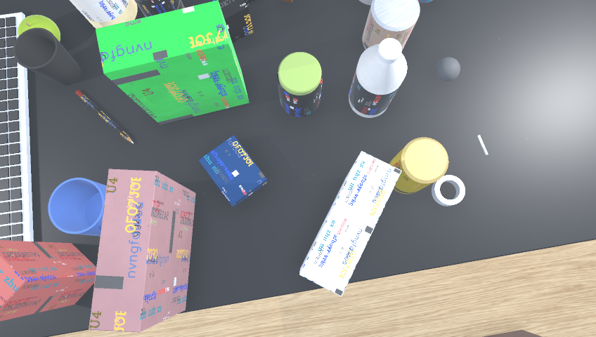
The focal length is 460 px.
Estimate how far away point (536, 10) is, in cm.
80.2
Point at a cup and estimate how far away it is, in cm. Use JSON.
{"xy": [41, 50], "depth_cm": 74.3}
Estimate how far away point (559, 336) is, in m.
1.361
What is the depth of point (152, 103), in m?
0.674
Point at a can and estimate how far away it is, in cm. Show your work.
Location: (390, 21)
Opposite edges: (365, 24), (414, 24)
Size in the image = 414 − 365 = 49 px
Real size ≈ 7.7 cm
Distance = focal length × real size ÷ size in the image = 460 × 7.7 ÷ 49 = 72.3 cm
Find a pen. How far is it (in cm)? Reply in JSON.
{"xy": [103, 116], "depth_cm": 76.5}
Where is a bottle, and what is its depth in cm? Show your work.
Location: (377, 78)
Opposite edges: (357, 65), (397, 88)
Size in the image = √((397 − 357)² + (88 − 65)²) = 46 px
Real size ≈ 6.5 cm
Distance = focal length × real size ÷ size in the image = 460 × 6.5 ÷ 46 = 65.0 cm
